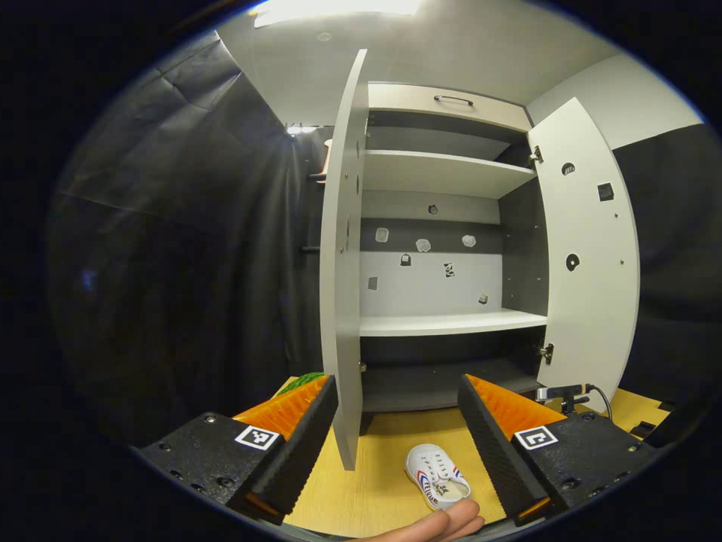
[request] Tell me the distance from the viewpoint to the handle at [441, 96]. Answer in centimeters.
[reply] roughly 45.3 cm
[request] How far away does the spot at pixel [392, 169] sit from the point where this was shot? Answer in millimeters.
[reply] roughly 565 mm
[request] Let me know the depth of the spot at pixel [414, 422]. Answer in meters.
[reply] roughly 0.517 m
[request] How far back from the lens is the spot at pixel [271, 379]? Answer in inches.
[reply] roughly 33.7 in
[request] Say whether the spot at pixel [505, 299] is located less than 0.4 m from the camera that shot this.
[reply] nope
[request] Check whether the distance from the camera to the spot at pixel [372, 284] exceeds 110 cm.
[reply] nope
